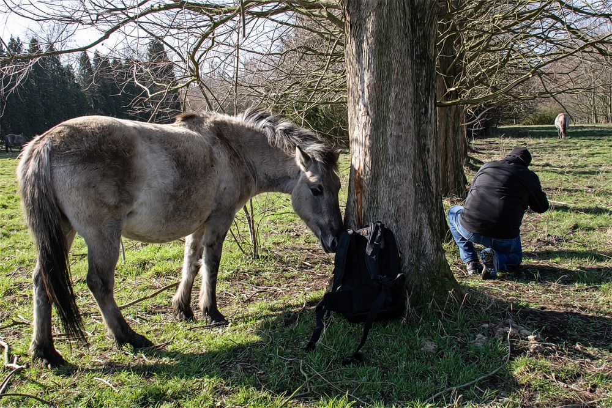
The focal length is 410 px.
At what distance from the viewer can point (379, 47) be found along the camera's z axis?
3623 mm

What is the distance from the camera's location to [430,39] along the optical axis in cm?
380

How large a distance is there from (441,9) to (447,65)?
1.36 meters

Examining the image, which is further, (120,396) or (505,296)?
(505,296)

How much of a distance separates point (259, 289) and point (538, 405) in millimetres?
3066

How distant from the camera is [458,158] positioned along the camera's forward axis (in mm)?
8633

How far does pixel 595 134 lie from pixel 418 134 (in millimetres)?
22890

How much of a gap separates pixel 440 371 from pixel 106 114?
31497 millimetres

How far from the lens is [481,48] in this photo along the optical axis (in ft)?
20.5

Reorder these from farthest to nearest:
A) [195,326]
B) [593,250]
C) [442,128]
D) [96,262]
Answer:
[442,128] > [593,250] > [195,326] > [96,262]

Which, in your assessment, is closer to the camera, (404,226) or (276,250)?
(404,226)

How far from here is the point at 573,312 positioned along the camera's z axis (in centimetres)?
383

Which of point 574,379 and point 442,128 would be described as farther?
point 442,128

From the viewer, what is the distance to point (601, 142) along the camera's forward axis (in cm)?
1794

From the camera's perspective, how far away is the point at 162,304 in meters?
4.58

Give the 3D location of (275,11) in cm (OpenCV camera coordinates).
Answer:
(-38, -242, 514)

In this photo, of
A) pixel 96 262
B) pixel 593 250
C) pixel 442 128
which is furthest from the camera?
pixel 442 128

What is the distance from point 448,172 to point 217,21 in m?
5.73

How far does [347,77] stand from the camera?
3996mm

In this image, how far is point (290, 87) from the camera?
636 cm

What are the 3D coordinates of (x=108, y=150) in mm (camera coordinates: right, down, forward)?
(-1647, -450, 3420)

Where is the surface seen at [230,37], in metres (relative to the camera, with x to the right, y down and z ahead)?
(-0.88, -1.95, 4.78)

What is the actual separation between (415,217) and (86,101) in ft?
99.0
